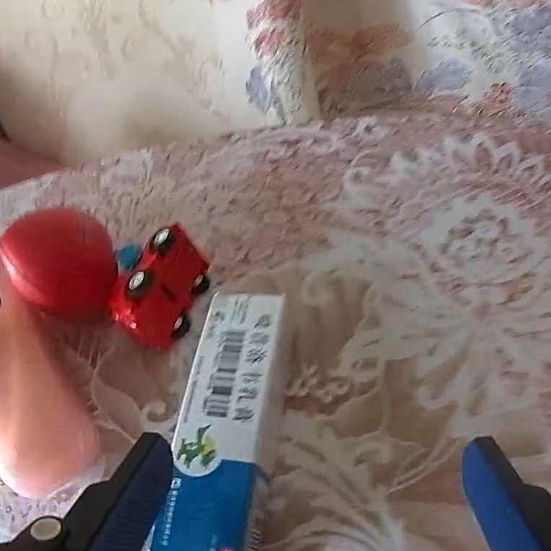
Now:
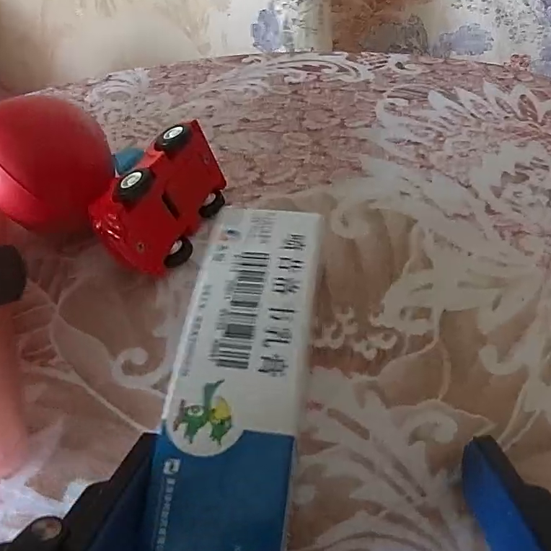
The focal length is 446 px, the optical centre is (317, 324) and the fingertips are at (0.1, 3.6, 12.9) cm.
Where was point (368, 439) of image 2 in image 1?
[325, 462]
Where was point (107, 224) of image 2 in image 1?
[123, 316]
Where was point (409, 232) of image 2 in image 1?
[363, 295]
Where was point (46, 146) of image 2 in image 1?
[62, 254]
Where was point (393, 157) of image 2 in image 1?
[354, 227]
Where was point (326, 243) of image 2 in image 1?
[292, 315]
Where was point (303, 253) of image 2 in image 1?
[269, 329]
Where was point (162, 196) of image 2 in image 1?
[161, 287]
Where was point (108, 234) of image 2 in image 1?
[125, 323]
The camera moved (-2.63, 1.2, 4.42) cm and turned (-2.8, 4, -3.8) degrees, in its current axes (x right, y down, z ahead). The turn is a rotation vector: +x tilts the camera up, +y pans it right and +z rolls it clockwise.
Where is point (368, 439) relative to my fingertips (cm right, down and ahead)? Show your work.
In image 1: (325, 462)
Lens distortion: small
Without the rotation = (325, 462) rotated by (2.8, -4, 3.8) degrees = (286, 438)
Shift in x = 286 - 368 = -82 px
Pixels from centre = 286 - 317 = -31 px
Depth = (focal length * move right - pixels from centre * move ahead) / shift = (446 * (-2.63) - (-31) * 4.42) / (-82) = (-1172.98 - (-137.02)) / (-82) = -1035.96 / (-82) = 12.6 cm
Right of the camera = (x - centre x) * depth / focal length = (368 - 317) * 12.6 / 446 = 1.4 cm
Down from the camera = (y - centre y) * depth / focal length = (439 - 324) * 12.6 / 446 = 3.2 cm
Offset = (right, down, depth) - fingertips = (1.4, 3.2, 12.6) - (0.1, 3.6, 12.9) = (1.3, -0.4, -0.3) cm
Between the fingers? yes
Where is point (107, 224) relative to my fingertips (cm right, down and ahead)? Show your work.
In image 1: (123, 316)
Lens distortion: too large to triangulate
Estimated depth ≈ 12.8 cm
Right of the camera ≈ -6.7 cm
Down from the camera ≈ -3.2 cm
Offset = (right, down, depth) - fingertips = (-6.7, -3.2, 12.8) - (0.1, 3.6, 12.9) = (-6.8, -6.8, -0.1) cm
Between the fingers? no
